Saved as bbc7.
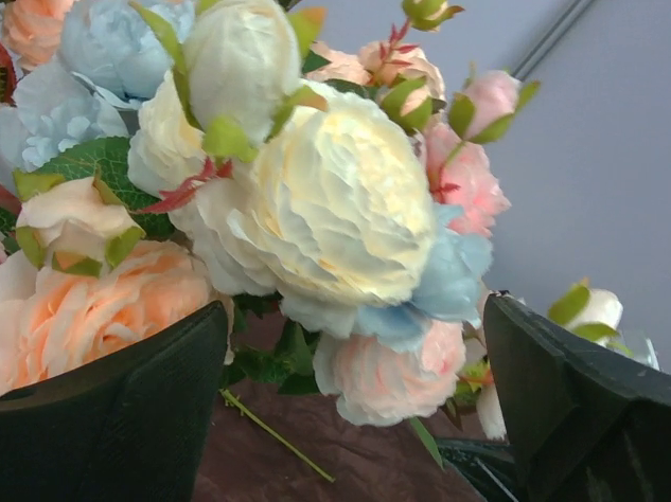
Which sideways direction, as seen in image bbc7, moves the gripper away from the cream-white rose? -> Right
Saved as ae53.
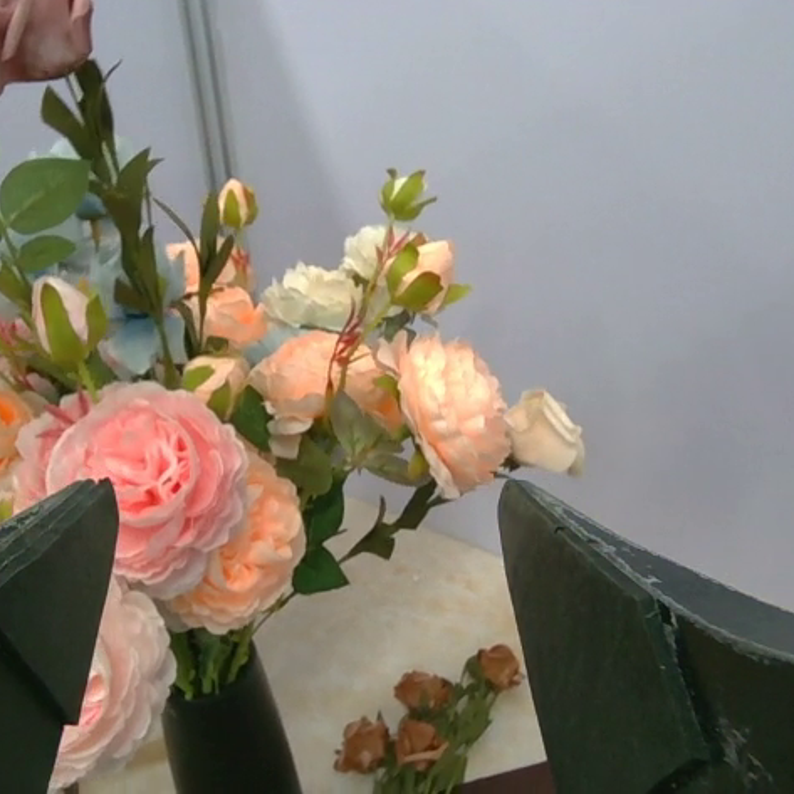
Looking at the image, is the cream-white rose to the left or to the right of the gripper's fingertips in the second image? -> Right
